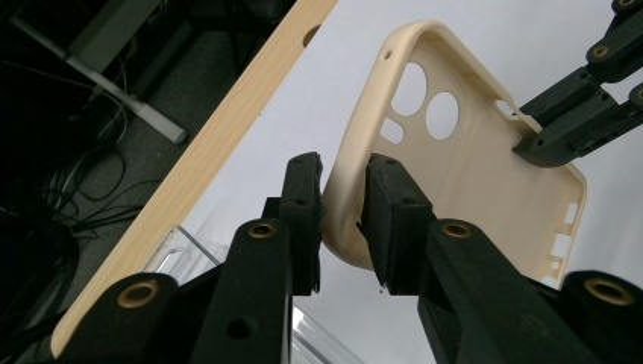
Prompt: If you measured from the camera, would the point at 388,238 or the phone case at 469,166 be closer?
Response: The point at 388,238.

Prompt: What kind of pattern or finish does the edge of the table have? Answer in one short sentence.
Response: The edge of the table has a light wood finish.

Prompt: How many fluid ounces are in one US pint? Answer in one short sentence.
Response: There are 16 fluid ounces in one US pint.

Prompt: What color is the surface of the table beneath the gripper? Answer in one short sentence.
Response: The surface of the table is white.

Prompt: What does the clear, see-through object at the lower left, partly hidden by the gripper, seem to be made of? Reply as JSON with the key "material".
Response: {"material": "clear plastic"}

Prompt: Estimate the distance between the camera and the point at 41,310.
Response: 1250 millimeters.

